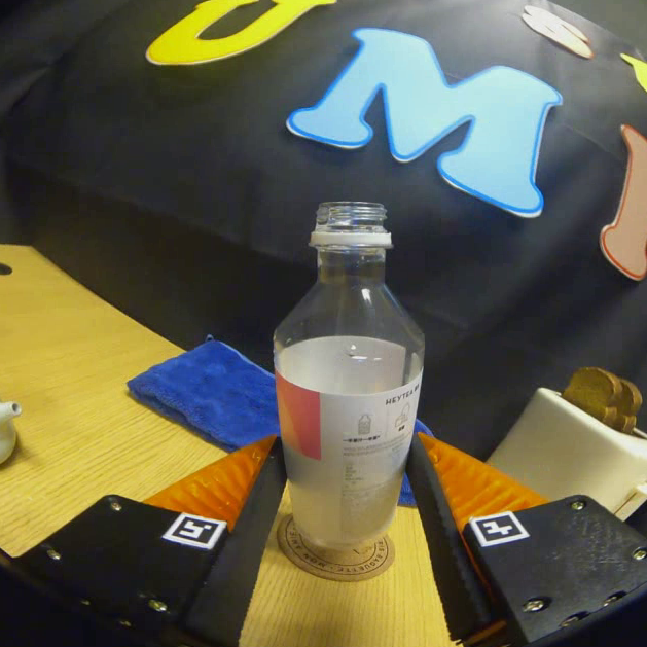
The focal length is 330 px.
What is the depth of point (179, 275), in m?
0.405
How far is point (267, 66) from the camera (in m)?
0.364
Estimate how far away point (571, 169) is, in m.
0.360
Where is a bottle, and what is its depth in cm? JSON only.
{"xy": [349, 339], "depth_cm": 10.4}
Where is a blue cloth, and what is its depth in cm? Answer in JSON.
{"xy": [207, 388], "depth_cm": 31.3}
